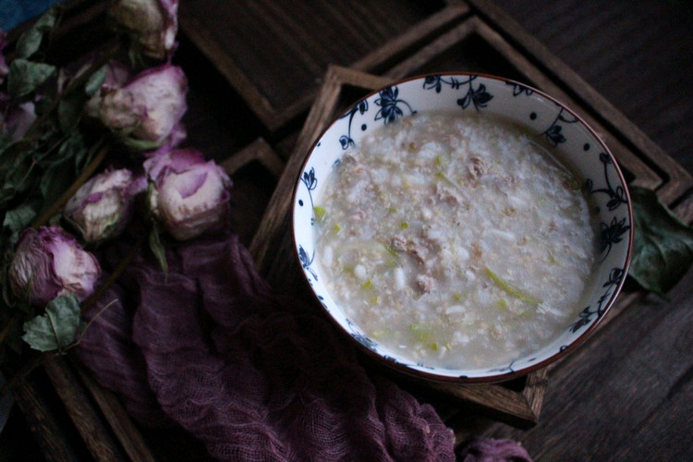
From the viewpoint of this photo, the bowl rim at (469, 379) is 40cm away.
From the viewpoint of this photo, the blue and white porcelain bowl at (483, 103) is 46cm away.
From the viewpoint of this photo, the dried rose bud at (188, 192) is 45cm away.
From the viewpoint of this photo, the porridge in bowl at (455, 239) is 43cm away.
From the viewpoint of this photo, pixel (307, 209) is 44cm away.
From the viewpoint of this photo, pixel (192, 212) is 45cm away.
